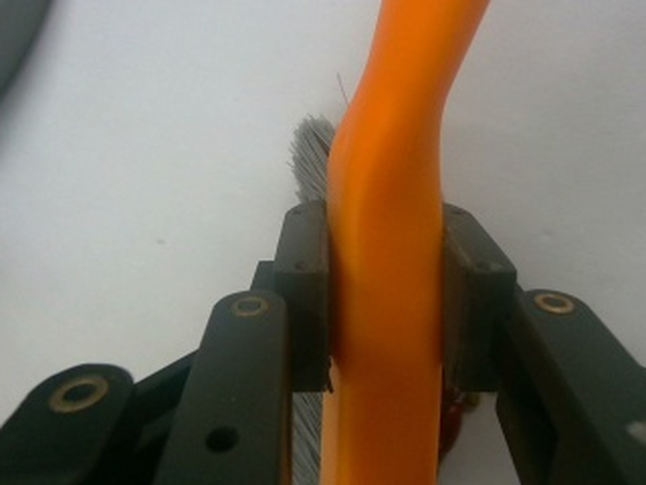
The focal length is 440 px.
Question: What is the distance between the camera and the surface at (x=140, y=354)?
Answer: About 7.4 in.

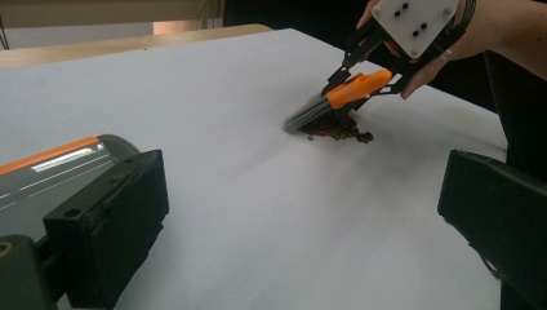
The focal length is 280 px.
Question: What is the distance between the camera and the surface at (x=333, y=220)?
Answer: About 9.2 in.

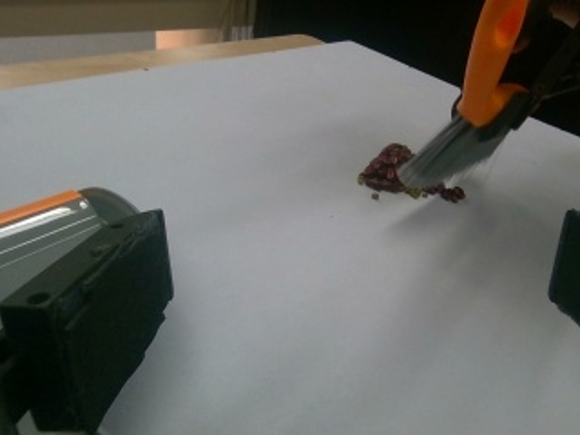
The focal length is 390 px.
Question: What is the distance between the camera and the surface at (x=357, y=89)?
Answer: About 20.1 in.

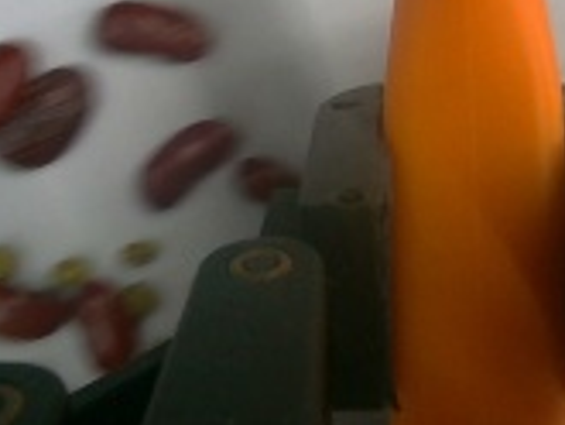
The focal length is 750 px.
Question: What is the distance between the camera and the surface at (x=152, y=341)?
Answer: About 4.9 in.

